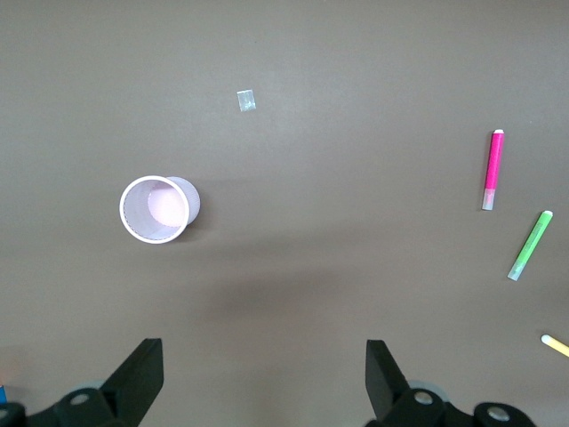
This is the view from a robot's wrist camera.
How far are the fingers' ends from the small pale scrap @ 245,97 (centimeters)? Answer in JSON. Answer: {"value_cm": 44.4}
